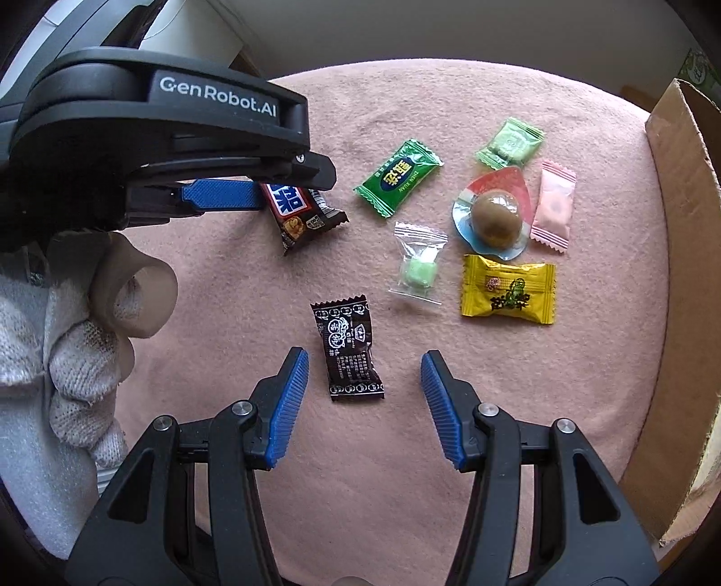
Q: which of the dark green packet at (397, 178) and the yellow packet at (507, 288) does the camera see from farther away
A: dark green packet
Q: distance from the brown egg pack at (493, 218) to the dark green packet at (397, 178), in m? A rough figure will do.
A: 0.05
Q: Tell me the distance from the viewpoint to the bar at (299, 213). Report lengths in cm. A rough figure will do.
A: 14
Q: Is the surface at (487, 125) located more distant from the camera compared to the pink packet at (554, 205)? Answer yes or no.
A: Yes
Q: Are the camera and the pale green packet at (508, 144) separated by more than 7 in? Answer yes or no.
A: No
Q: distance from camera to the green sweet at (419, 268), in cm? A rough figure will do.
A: 12
